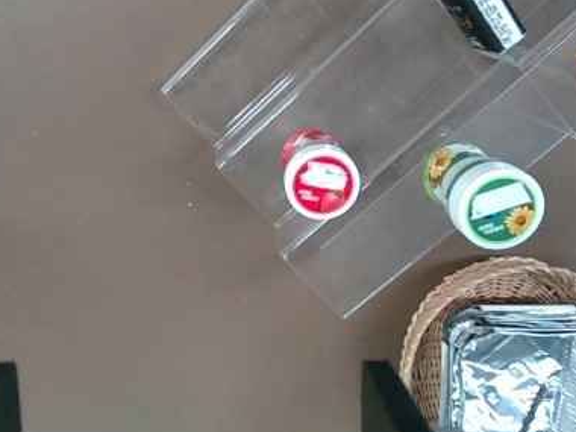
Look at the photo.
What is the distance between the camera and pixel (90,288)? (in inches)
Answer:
approximately 25.3 inches
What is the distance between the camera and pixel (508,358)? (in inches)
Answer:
approximately 24.7 inches
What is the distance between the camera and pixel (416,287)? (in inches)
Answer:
approximately 26.3 inches
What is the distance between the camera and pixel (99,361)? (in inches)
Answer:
approximately 26.5 inches
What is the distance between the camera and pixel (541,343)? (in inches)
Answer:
approximately 24.7 inches
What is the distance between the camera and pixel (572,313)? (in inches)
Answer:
approximately 24.5 inches
